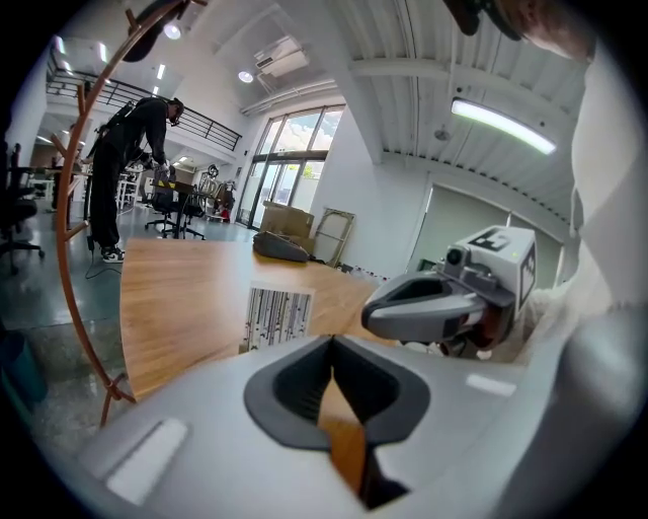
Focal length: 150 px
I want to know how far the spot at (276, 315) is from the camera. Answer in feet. 0.7 ft
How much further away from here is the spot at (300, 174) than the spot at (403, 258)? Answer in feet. 4.0 ft
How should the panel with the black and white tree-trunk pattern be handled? It should be gripped gently by its edges so that it is not bent or knocked over.
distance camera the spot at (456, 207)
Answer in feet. 7.7 ft
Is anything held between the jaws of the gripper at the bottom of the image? No, the jaws at the bottom of the image appear to be empty.
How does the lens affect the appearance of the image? The wide-angle lens curves straight lines and leaves the corners of the image dark.
